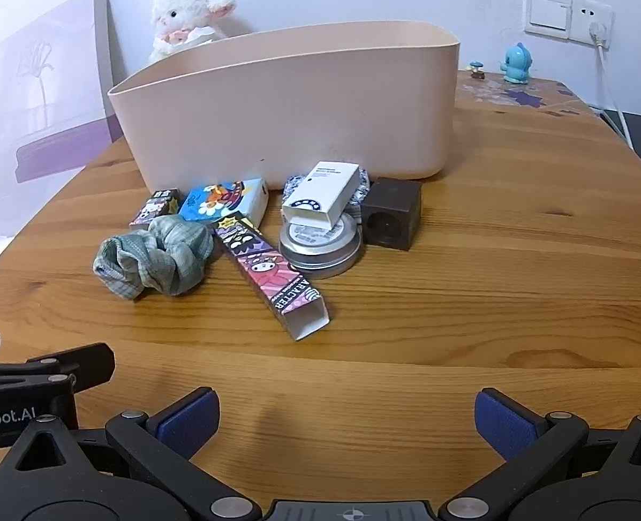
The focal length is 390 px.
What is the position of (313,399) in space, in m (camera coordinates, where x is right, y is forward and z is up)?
(-0.004, 0.184, -0.066)

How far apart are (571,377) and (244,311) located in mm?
187

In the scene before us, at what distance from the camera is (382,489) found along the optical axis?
0.477 feet

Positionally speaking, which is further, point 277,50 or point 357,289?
point 277,50

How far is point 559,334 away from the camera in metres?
0.19

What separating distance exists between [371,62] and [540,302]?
7.39 inches

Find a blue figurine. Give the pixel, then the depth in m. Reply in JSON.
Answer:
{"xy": [515, 62], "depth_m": 0.537}

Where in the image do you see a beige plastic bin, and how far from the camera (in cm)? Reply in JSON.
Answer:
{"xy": [296, 104], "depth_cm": 27.0}

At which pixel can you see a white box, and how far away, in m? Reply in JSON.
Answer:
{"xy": [323, 190], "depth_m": 0.259}

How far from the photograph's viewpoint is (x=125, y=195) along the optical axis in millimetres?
395

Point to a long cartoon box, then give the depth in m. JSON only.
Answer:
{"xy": [269, 274], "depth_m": 0.222}

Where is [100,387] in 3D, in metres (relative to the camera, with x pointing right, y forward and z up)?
(-0.132, 0.205, -0.071)

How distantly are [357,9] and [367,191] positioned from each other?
19.54 inches

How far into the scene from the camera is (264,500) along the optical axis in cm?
14.7

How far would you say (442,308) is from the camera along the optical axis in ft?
0.72

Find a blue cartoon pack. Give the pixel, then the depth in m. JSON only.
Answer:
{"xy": [224, 198], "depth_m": 0.299}

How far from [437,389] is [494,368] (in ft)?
0.11

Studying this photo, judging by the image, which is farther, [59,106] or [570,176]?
[59,106]

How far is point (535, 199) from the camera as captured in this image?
29.2cm

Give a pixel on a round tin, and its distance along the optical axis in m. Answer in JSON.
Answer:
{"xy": [320, 249], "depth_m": 0.240}

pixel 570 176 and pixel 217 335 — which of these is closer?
pixel 217 335

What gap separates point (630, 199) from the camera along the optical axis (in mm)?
285

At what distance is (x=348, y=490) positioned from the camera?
14.7cm
